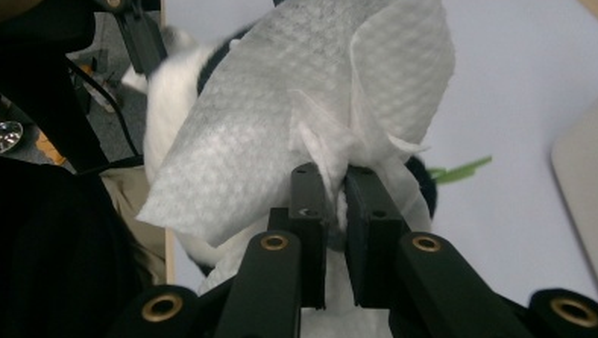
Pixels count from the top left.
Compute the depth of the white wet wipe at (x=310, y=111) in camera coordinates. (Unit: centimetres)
9.9 centimetres.

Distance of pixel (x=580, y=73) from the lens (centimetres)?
34.6 centimetres.

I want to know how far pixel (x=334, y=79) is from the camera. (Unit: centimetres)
9.6 centimetres.

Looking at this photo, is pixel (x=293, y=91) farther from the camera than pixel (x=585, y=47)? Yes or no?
No.

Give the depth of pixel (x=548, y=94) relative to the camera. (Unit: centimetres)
33.4 centimetres.

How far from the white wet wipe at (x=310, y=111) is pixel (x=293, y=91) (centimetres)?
0.8 centimetres.

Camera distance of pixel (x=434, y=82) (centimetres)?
9.4 centimetres.

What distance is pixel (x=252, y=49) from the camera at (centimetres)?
9.6 centimetres.

